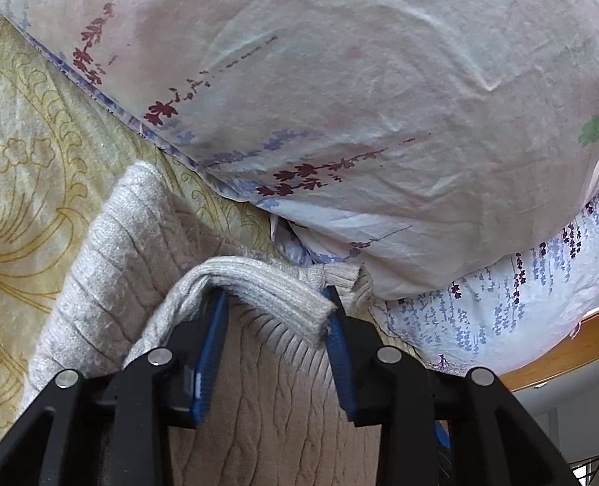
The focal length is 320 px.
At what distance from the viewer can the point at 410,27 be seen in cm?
7.0

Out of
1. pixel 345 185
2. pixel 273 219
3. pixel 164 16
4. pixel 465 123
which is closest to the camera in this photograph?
pixel 164 16

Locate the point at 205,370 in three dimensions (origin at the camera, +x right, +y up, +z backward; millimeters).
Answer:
(-23, -33, -75)

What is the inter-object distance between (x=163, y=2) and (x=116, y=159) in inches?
2.97

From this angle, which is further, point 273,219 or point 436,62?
point 273,219

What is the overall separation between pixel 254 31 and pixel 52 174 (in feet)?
0.286

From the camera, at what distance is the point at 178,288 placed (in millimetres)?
103

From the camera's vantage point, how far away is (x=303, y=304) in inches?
4.32

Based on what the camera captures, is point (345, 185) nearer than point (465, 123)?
No

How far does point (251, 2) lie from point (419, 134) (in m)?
0.071

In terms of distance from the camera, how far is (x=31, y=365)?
0.063 m

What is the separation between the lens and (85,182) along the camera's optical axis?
102mm

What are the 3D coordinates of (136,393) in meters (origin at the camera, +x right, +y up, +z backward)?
(-0.037, -0.036, -0.060)

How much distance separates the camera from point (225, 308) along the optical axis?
104mm

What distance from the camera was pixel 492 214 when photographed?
152 mm

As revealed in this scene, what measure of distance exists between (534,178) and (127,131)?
0.659ft

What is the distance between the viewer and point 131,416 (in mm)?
54

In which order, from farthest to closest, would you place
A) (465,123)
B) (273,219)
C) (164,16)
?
1. (273,219)
2. (465,123)
3. (164,16)

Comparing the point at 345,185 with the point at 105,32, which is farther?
the point at 345,185

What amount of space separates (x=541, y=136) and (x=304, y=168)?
0.107 metres

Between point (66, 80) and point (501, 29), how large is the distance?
6.68 inches

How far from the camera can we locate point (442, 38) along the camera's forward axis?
72 mm

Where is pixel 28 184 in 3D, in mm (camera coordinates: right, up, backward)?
(-93, 18, -79)
